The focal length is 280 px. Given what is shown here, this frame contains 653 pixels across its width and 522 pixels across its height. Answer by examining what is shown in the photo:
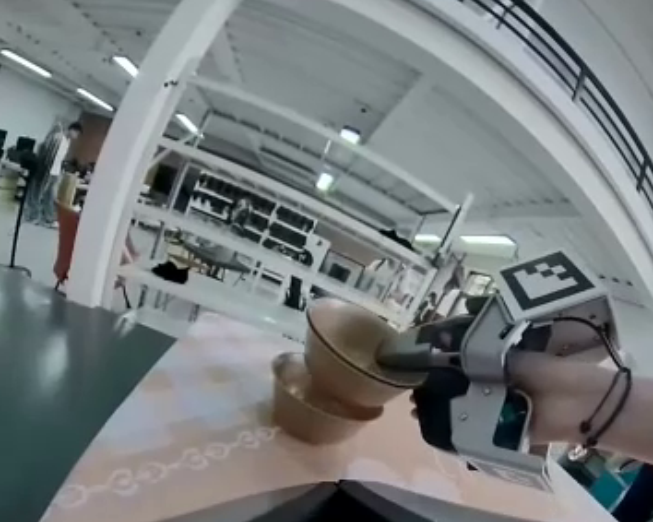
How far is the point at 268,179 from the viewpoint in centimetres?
162.4

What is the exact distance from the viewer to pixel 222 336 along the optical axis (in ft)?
1.175

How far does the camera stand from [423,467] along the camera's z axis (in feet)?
0.753

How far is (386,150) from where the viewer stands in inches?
144.17

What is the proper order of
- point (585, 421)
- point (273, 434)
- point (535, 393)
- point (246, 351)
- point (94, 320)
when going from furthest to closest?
point (94, 320) → point (246, 351) → point (273, 434) → point (535, 393) → point (585, 421)

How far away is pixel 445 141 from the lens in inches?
110.73

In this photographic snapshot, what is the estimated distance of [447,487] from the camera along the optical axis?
0.205m

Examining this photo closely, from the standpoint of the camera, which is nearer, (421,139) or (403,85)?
(403,85)

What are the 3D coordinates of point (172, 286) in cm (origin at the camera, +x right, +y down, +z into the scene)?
(-95.9, 12.3, 164.0)

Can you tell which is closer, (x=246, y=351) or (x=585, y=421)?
(x=585, y=421)

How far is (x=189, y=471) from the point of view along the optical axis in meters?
0.133

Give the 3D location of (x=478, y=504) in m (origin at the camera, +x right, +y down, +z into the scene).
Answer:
(0.159, 0.237, 0.189)

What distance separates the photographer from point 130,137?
56.70 inches

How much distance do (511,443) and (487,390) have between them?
36mm

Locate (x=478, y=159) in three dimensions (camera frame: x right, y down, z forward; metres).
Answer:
(1.552, -1.130, 2.777)

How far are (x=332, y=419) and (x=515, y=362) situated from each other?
138mm

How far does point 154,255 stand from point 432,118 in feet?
8.951

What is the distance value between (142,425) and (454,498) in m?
0.288

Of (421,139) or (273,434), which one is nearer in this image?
(273,434)

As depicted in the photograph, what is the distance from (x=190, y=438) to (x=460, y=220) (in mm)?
1955

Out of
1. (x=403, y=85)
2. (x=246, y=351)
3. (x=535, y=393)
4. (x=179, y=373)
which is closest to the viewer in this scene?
(x=535, y=393)

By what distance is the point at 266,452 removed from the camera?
17.8 centimetres

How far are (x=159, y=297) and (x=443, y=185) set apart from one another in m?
3.632
